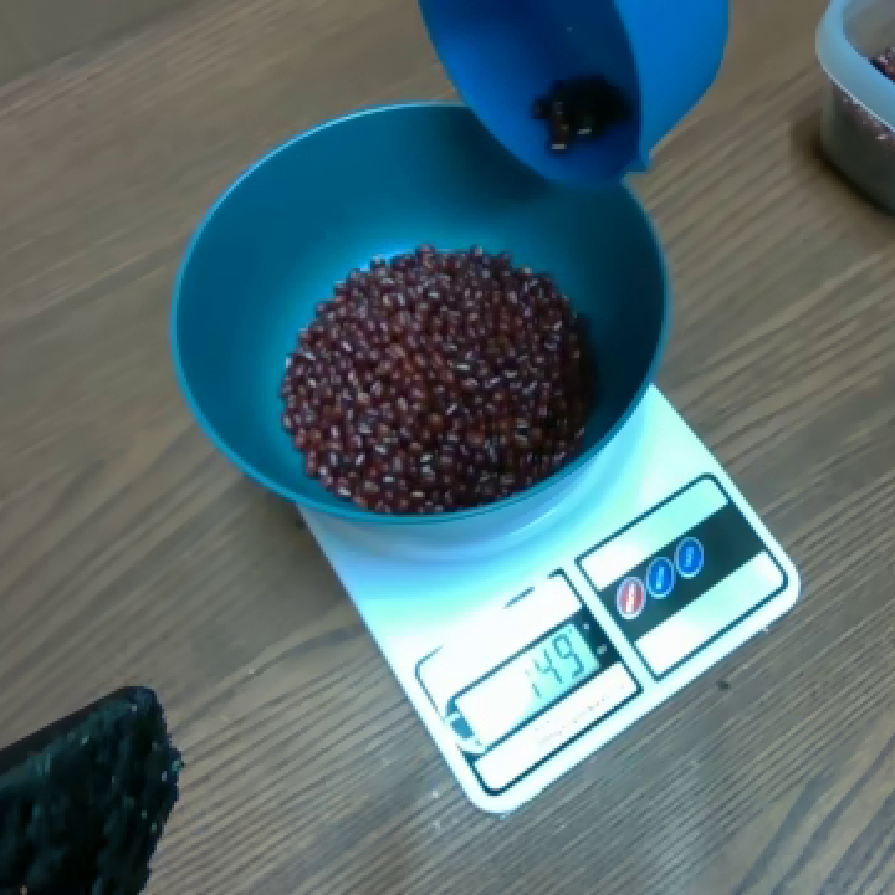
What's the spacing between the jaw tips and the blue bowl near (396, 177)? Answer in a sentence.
The straight-line distance between the gripper tips and the blue bowl near (396, 177) is 11.0 in.
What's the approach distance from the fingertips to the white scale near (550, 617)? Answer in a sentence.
Counting only the direction the gripper points, the white scale is ahead of the jaw tips by 7.0 in.
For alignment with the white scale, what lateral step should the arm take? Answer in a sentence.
The arm's lateral step to align the jaws with the white scale is 0.2 in left.
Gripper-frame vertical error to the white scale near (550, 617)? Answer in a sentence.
The up/down move of the end effector in its own frame that lines it up with the white scale near (550, 617) is 4.8 in down.
